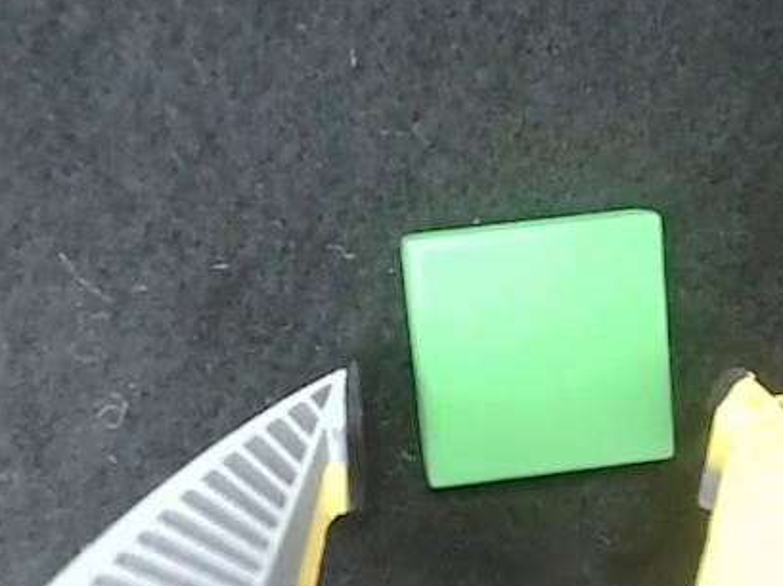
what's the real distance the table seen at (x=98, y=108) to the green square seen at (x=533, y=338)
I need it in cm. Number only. 7.3
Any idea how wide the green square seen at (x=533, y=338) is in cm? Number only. 3.8
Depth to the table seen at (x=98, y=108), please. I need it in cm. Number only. 12.9
